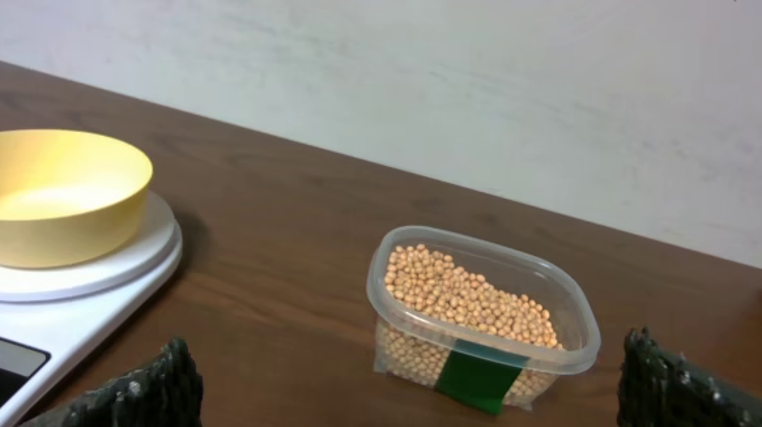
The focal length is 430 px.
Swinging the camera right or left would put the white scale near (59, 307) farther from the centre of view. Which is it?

right

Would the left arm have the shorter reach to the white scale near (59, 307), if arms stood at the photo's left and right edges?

yes

